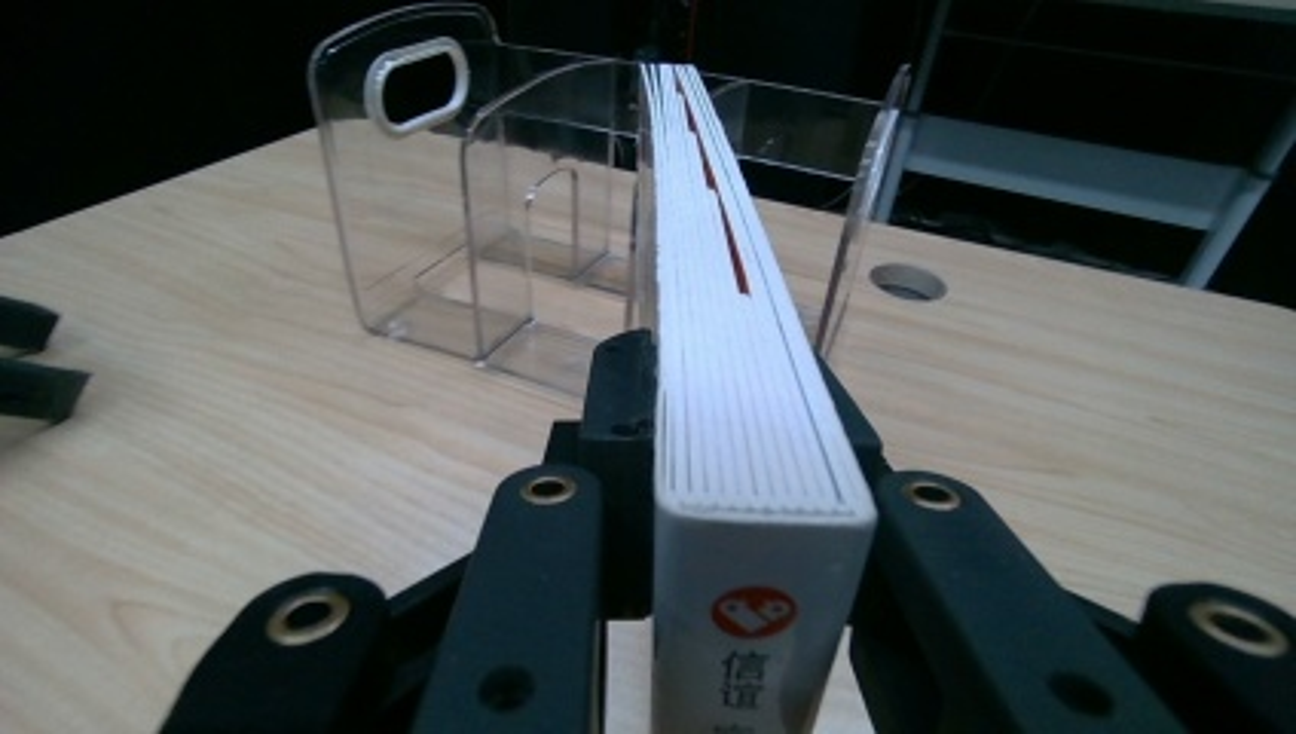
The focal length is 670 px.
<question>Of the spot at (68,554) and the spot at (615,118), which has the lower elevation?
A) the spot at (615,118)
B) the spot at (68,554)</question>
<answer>B)</answer>
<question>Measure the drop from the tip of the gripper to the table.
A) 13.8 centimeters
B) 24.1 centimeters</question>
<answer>A)</answer>
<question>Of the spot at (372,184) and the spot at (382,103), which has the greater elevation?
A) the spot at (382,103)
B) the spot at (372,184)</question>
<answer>A)</answer>
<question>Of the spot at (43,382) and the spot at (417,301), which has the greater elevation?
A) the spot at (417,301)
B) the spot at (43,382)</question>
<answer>B)</answer>
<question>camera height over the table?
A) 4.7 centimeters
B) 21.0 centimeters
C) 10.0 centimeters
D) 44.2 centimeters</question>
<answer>B)</answer>
